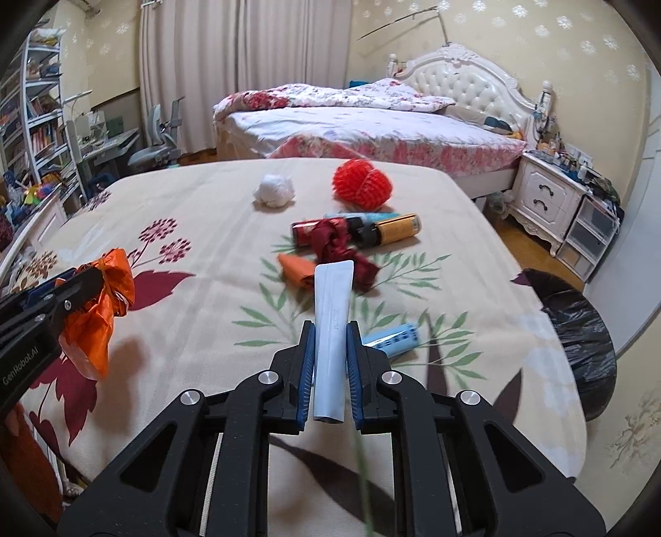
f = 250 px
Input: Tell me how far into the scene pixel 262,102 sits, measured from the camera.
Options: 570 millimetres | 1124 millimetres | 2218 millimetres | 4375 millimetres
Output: 1124 millimetres
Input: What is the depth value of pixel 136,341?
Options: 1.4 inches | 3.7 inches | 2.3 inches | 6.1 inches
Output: 6.1 inches
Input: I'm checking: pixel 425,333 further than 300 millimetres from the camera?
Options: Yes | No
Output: No
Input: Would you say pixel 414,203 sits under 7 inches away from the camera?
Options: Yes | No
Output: No
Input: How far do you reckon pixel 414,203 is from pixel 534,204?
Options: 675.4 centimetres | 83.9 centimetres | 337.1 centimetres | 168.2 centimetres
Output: 168.2 centimetres
